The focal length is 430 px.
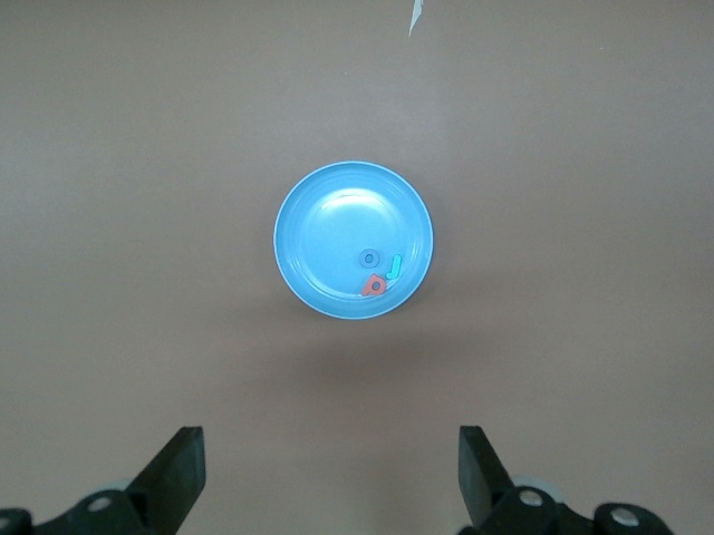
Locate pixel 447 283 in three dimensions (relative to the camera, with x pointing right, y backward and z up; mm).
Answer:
(114, -567, -15)

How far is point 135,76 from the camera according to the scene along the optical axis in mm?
532

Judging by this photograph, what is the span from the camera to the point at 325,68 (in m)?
0.526

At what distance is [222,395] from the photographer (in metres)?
0.599

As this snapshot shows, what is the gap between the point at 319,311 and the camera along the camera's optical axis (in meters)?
0.571

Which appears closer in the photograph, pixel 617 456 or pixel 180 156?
pixel 180 156

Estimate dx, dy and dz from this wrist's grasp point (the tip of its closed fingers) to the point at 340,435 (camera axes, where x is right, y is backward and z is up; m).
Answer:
(-0.017, -0.441, -0.167)

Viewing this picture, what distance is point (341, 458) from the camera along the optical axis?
0.612 meters

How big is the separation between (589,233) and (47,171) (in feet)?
2.309

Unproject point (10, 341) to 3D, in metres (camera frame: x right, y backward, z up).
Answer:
(-0.484, -0.592, -0.096)

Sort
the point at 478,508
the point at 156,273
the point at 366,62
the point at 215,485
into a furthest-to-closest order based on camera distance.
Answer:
the point at 215,485 > the point at 156,273 > the point at 366,62 > the point at 478,508

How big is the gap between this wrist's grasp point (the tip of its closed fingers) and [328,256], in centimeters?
40.5

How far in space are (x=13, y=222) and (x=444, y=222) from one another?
0.565m

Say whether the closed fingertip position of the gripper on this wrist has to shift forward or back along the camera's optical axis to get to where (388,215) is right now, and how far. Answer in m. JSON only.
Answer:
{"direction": "forward", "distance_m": 0.385}

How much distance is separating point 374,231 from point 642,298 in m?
0.364

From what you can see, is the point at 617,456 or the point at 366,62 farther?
the point at 617,456

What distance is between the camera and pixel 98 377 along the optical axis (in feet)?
1.964

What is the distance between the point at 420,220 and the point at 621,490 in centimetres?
48.7

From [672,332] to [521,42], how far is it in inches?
16.73

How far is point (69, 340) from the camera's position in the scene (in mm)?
591

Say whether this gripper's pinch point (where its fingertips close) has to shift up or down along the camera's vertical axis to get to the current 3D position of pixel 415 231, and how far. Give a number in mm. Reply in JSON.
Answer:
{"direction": "up", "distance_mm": 114}

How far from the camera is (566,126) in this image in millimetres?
532

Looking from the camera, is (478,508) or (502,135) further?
(502,135)

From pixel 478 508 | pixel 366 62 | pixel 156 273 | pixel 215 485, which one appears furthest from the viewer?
pixel 215 485

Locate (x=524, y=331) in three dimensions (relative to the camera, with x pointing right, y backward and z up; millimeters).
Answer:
(219, -576, -79)

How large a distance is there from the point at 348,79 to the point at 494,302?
13.35 inches

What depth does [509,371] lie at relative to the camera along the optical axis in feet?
1.919
